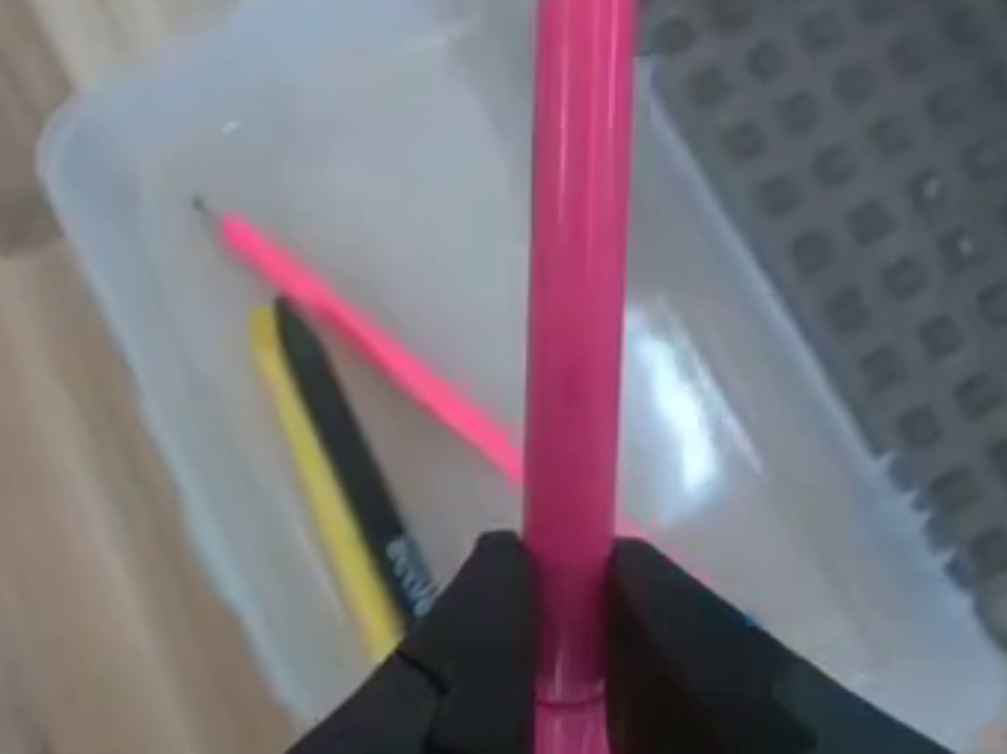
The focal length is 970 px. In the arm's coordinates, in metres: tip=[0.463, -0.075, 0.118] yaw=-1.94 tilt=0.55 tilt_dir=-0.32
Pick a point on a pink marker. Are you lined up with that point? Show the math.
Pink marker: pixel (577, 256)
Going straight down, the gripper lands at: (520, 581)
Gap right in the picture ≈ 0.002 m
Gap up in the picture ≈ 0.029 m
Picture right, in the arm's axes = (cos(yaw), sin(yaw)) = (cos(-1.94), sin(-1.94)) = (-0.361, -0.933)
Picture up, in the arm's axes = (-sin(yaw), cos(yaw)) = (0.933, -0.361)
Move = gap right × picture right + gap up × picture up = 0.002 × (-0.361, -0.933) + 0.029 × (0.933, -0.361) = (0.026, -0.012) m
New position = tip + move = (0.463, -0.075) + (0.026, -0.012) = (0.489, -0.087) m
Length of the move = √(0.026² + (-0.012)²) = 0.029 m
Lined up (within 0.02 m)? 0.029 ≥ 0.02, so no
